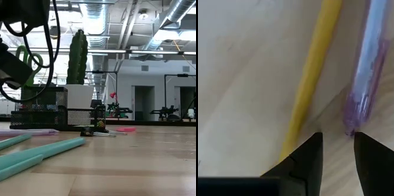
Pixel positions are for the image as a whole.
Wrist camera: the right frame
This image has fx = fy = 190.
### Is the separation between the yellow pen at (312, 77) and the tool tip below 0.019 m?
Nope

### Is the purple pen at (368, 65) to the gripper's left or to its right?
Right!

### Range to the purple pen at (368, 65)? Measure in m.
The purple pen at (368, 65) sits about 0.090 m away.

